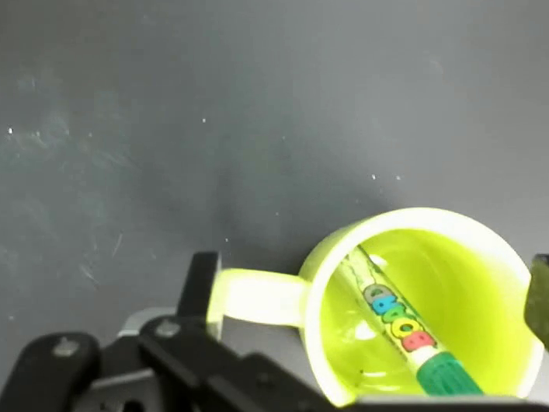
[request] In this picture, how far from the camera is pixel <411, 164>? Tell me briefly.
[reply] 307 mm, roughly.
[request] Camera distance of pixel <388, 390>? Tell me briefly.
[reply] Roughly 287 mm.
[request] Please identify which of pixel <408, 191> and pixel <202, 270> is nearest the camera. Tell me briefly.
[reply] I'd say pixel <202, 270>.
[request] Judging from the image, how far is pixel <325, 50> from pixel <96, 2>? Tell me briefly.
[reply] I get 126 mm.
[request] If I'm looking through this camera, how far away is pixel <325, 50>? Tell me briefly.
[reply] I'd say 309 mm.
